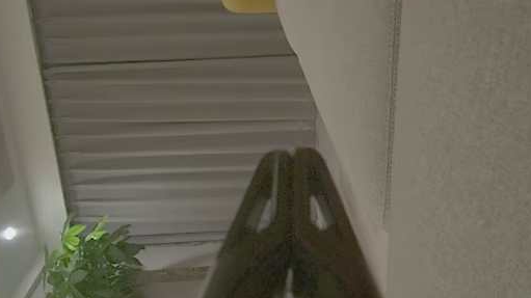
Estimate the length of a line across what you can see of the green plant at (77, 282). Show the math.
Real size ≈ 59.5 cm
Endpoints: (46, 284), (134, 279)
Size in pixels = sqrt((134 - 46)^2 + (284 - 279)^2) = 88 px
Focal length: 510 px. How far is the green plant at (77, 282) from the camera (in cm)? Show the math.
Depth = focal length * real size / size in pixels = 510 * 59.5 / 88 = 344.8 cm
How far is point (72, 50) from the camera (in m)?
3.762
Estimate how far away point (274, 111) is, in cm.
402.9
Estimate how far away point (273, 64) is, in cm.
390.1
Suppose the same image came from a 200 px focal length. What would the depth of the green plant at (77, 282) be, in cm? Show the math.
Depth = focal length * real size / size in pixels = 200 * 59.5 / 88 = 135.2 cm
